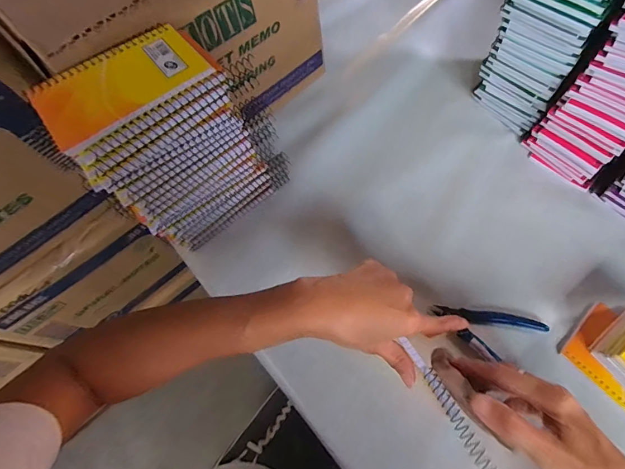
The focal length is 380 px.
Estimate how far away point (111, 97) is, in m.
0.312
